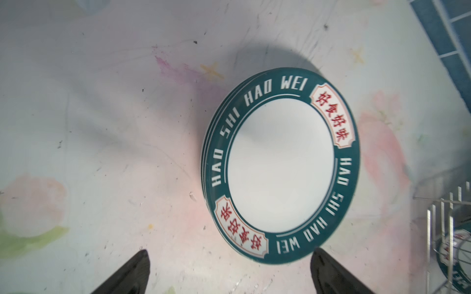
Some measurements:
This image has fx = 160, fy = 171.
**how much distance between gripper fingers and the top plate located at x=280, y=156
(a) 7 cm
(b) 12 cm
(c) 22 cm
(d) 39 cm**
(b)

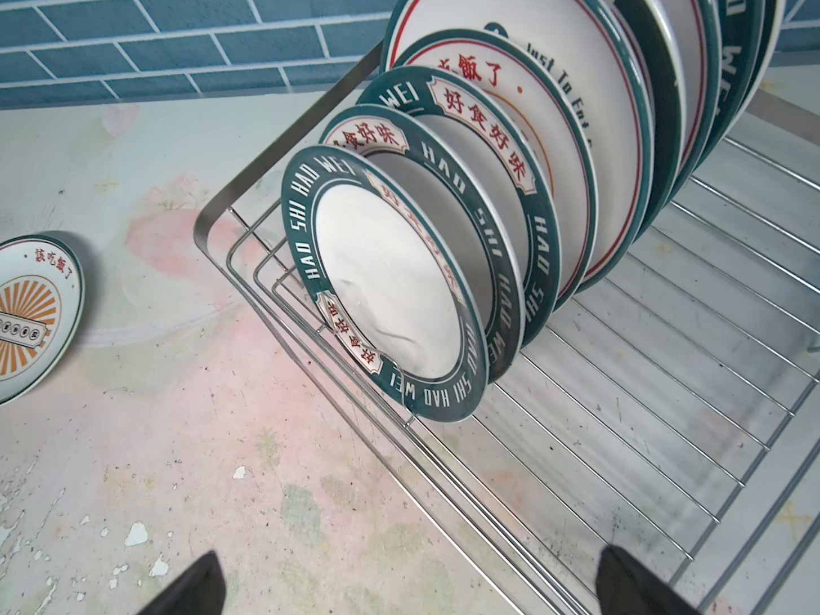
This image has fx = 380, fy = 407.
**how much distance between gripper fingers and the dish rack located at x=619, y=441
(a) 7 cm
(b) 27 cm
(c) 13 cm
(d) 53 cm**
(b)

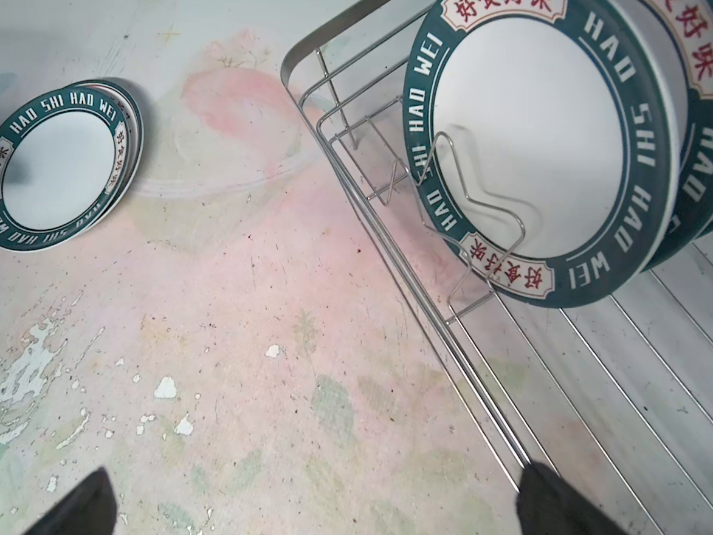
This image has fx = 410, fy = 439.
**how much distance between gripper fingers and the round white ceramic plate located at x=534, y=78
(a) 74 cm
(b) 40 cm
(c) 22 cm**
(c)

